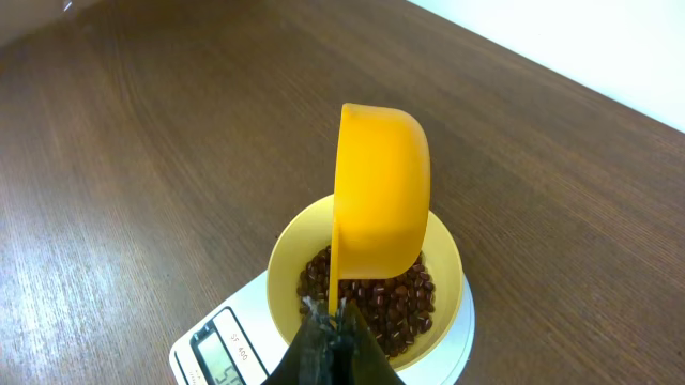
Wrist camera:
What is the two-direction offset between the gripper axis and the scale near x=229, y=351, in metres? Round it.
left 0.08, then down 0.15
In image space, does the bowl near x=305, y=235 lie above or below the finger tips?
above
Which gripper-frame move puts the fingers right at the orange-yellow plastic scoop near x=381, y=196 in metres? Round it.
right 0.01, then up 0.03, then forward 0.02
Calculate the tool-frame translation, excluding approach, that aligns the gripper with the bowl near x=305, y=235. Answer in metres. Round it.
left 0.03, then down 0.06
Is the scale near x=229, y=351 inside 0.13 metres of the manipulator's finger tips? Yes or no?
no
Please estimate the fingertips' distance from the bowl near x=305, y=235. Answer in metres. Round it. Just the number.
0.15
